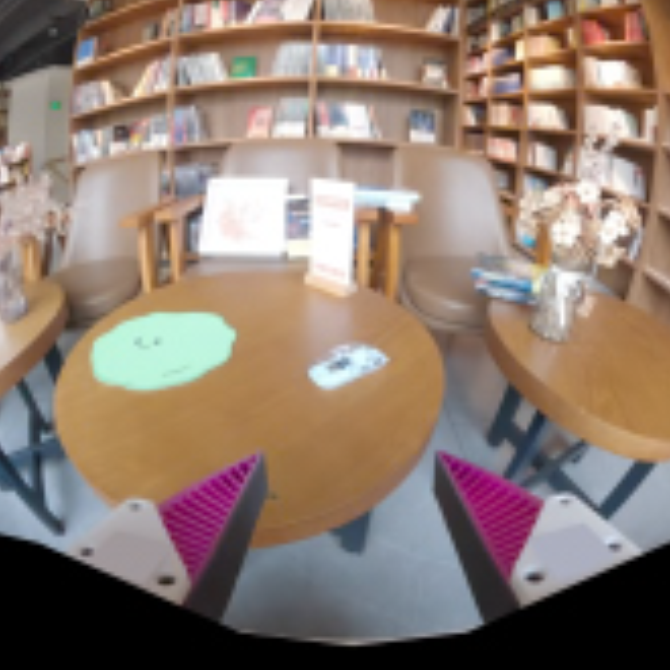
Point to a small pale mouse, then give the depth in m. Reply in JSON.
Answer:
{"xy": [347, 367], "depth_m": 0.478}

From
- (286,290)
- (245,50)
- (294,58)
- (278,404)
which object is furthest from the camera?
(245,50)

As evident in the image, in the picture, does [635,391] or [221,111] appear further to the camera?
[221,111]

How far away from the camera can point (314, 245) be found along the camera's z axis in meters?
0.70

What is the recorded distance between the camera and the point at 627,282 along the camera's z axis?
1717 mm

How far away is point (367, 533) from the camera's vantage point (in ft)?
2.57

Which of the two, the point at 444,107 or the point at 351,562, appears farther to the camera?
the point at 444,107

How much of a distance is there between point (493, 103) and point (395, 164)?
117.26 inches

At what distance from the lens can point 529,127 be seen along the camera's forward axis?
2.33 metres

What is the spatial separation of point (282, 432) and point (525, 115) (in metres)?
3.35

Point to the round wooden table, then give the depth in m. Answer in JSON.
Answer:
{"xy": [245, 440], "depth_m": 0.371}

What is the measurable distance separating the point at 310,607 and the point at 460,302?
0.86m

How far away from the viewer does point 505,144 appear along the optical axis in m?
2.88

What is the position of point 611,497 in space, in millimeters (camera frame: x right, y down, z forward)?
(646, 397, 575)

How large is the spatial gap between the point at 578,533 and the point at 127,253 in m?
1.50

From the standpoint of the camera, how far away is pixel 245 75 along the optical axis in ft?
5.74

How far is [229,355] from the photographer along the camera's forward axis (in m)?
0.51

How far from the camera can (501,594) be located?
2.47 inches

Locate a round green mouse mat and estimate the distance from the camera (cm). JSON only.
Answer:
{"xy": [164, 351], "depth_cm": 50.4}

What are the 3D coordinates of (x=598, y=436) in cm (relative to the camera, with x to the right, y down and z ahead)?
(37.7, 15.2, 39.1)
